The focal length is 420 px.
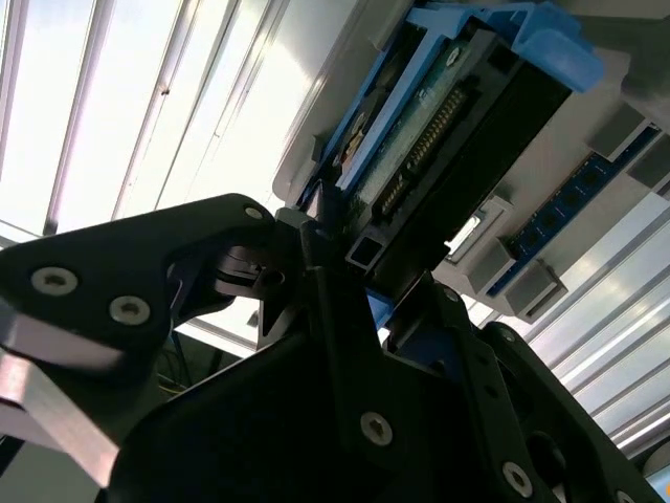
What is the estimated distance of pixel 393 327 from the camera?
0.431 ft

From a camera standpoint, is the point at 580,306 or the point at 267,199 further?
the point at 580,306

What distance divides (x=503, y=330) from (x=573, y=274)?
21.8 centimetres

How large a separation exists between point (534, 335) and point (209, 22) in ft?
1.053

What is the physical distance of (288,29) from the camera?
0.221 meters

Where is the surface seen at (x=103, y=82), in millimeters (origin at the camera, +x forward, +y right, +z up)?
(237, -133, 96)

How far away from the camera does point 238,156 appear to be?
0.852ft

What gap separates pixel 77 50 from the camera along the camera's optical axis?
228 millimetres

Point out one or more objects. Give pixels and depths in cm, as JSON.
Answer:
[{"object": "disk", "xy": [451, 116], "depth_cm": 10.2}]

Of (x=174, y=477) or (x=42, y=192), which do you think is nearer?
(x=174, y=477)

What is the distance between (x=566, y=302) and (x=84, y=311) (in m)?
0.335

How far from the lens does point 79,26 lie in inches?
8.74

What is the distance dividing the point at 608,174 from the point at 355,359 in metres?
0.224

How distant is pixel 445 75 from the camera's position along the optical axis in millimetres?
111

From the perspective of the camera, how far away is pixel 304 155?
9.78 inches

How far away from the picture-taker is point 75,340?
0.062m

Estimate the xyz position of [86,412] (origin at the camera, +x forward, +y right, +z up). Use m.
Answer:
(0.062, -0.037, -0.025)

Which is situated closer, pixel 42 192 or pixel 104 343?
pixel 104 343
